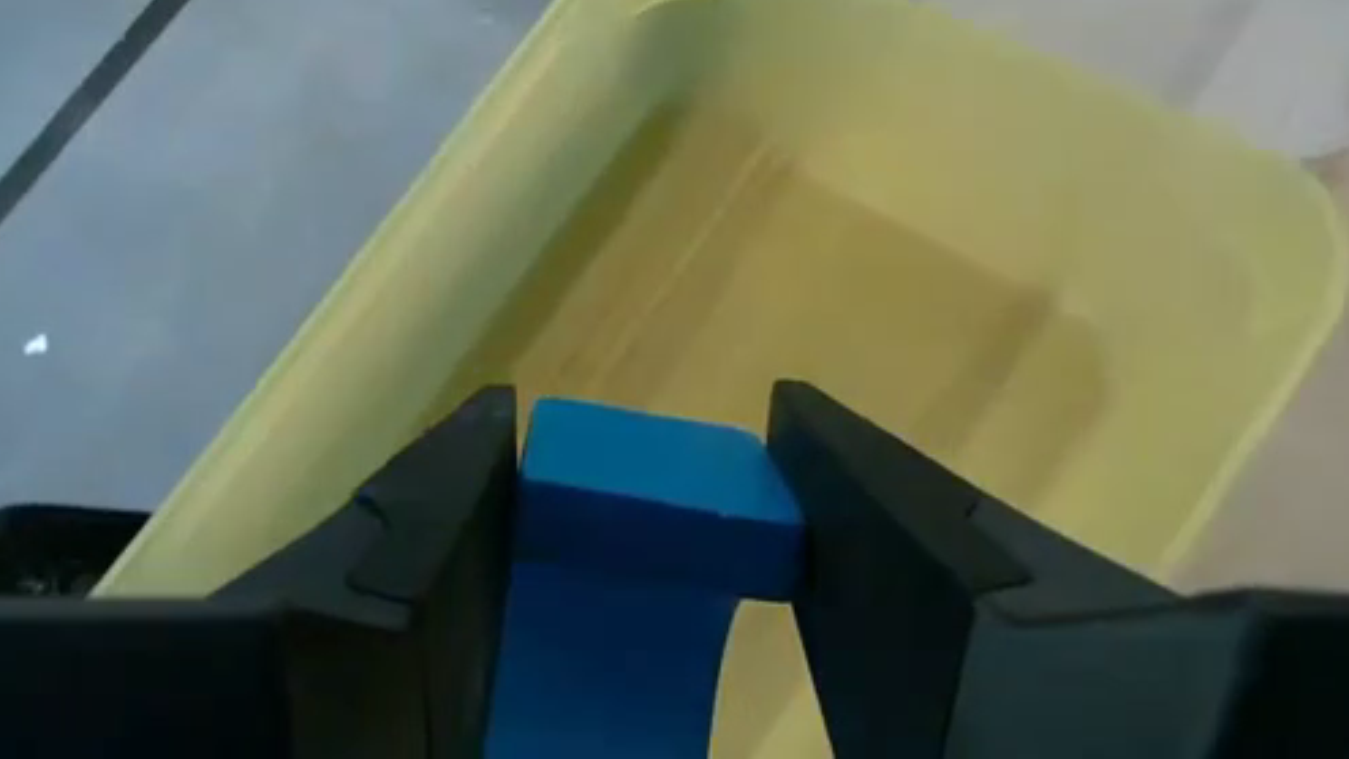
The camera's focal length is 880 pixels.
Operator: The blue block at (654, 496) is how far from the camera, in millimetres?
Robot: 86
Operator: how long is the thing, the blue block at (654, 496)
Measure in millimetres.
Robot: 28
